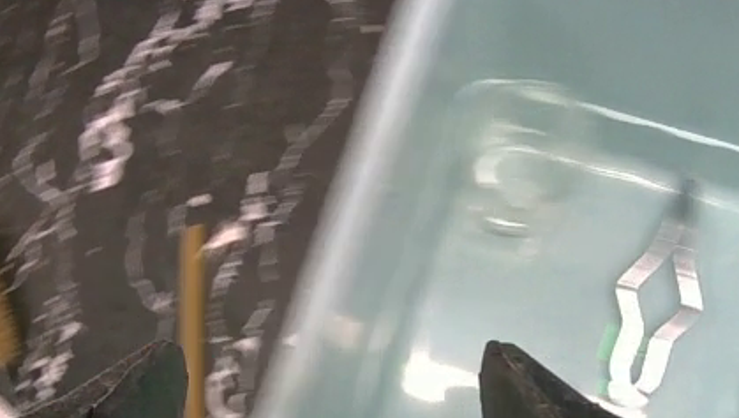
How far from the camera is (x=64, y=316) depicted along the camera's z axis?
406 millimetres

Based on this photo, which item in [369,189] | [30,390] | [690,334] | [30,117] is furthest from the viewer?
[30,117]

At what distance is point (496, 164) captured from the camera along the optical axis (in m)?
0.396

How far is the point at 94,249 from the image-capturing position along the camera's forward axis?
41.3 cm

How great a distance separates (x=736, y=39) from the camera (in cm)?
27.8

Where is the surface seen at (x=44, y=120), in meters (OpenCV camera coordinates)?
(-0.184, -0.049, 0.436)

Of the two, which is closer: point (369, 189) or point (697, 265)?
point (369, 189)

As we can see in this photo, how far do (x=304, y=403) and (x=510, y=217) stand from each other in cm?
18.0

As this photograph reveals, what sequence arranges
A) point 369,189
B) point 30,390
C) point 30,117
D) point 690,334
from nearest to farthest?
point 369,189
point 690,334
point 30,390
point 30,117

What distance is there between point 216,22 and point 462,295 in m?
0.208

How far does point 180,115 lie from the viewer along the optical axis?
1.406 feet

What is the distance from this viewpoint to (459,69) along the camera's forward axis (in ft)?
1.042

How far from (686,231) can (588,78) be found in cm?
10.1

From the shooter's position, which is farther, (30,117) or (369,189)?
(30,117)

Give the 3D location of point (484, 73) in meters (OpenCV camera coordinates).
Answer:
(0.051, -0.060, 0.348)

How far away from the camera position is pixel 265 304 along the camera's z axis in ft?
1.303

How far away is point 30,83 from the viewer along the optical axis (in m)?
0.442

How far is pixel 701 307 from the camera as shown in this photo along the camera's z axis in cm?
37.0

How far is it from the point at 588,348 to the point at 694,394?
54 millimetres

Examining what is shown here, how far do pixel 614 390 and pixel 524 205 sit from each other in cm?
10.1

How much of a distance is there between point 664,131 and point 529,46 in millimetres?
82

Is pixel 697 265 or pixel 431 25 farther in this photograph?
pixel 697 265

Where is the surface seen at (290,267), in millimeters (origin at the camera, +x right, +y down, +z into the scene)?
(-42, 31, 400)
